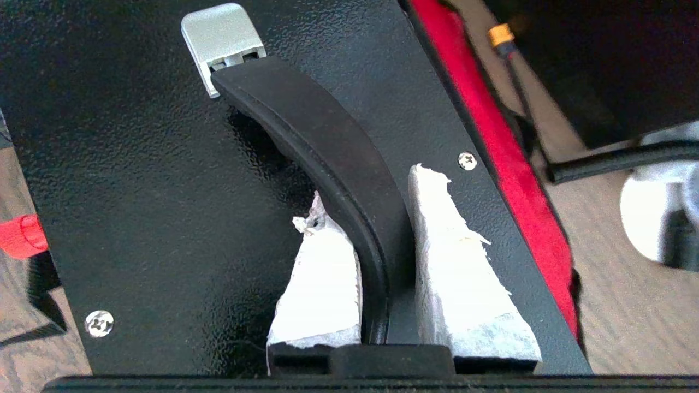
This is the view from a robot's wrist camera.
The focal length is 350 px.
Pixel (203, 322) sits thirteen centimetres from the camera.
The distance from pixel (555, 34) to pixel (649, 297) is thirty-two centimetres.
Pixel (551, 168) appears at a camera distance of thirty-eight centimetres.
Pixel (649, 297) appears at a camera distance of forty centimetres.
